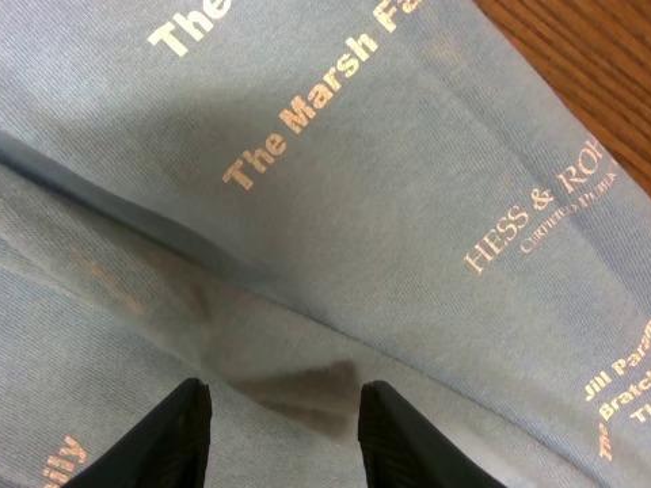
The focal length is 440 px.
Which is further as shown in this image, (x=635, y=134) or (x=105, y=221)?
(x=635, y=134)

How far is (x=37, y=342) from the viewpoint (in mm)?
105

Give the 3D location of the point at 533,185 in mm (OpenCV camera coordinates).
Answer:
(57, -16, 127)

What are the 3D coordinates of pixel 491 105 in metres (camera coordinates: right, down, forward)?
(0.044, -0.037, 0.121)

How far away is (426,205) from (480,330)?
0.130ft

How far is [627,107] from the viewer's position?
140 millimetres

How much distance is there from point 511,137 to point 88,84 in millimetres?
108

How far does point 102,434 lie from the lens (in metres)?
0.111

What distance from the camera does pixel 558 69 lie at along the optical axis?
0.133m

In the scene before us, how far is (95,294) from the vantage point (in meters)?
0.102

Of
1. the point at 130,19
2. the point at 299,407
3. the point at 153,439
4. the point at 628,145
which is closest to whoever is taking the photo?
the point at 153,439

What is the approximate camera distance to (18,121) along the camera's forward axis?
0.307ft

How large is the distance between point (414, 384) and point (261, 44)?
3.95 inches

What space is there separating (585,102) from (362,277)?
0.085 meters

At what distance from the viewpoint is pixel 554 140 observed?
12.3cm

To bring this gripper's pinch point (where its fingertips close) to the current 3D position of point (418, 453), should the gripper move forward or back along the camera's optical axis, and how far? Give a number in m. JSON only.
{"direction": "back", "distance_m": 0.031}

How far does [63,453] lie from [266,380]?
0.188 feet

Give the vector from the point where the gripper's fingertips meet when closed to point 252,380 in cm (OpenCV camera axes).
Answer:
(-1.0, 0.2, 2.1)

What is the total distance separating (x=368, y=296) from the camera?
0.120 meters

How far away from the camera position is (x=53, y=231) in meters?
0.098

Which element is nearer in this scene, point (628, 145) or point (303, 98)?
point (303, 98)

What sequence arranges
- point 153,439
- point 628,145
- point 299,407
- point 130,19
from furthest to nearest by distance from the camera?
point 628,145, point 299,407, point 130,19, point 153,439

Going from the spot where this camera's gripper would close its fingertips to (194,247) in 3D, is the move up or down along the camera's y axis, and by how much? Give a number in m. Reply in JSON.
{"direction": "up", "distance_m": 0.034}

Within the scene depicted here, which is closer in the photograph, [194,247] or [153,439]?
[153,439]

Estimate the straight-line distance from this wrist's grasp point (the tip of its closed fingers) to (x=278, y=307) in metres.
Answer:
0.028

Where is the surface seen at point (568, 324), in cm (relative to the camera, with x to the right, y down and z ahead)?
(7.1, 2.4, 13.6)

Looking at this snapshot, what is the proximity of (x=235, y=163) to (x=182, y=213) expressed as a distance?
1.8 centimetres
